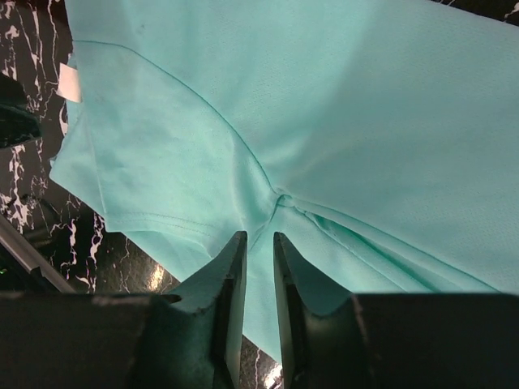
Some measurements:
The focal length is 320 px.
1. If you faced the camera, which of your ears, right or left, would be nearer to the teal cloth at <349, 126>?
Left.
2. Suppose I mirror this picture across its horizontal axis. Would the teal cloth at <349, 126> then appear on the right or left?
Right.
